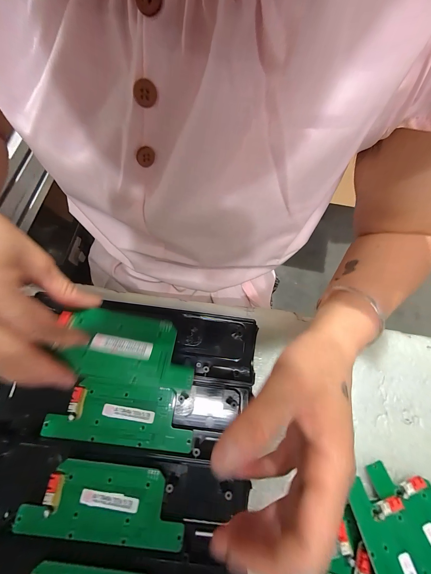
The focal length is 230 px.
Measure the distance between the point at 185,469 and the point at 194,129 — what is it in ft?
0.887

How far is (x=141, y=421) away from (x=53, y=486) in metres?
0.081

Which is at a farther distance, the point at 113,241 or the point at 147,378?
the point at 113,241

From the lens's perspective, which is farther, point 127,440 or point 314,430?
point 127,440

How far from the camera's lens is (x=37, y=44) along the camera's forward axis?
117 millimetres

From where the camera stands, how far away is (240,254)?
0.220m

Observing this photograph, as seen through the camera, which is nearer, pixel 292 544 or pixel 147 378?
pixel 292 544

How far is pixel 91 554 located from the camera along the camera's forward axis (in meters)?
0.188

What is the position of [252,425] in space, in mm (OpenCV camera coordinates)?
(18, 69, 115)

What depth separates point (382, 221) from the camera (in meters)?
0.226

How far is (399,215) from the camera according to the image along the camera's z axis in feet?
0.690

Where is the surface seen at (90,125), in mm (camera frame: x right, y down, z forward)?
(-72, -93, 133)

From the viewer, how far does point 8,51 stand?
0.402 ft

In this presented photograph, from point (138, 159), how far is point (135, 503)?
0.272m

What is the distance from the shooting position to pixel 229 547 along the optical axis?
0.377 ft

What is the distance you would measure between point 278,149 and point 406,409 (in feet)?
0.956

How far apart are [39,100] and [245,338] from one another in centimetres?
24.4

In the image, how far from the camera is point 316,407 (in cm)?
12.6

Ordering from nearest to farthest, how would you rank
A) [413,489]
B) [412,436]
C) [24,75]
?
1. [24,75]
2. [413,489]
3. [412,436]

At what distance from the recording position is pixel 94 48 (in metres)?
0.113

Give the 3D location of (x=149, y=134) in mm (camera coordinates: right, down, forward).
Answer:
(-38, -87, 131)

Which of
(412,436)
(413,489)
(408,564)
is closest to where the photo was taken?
(408,564)

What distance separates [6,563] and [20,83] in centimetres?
34.4
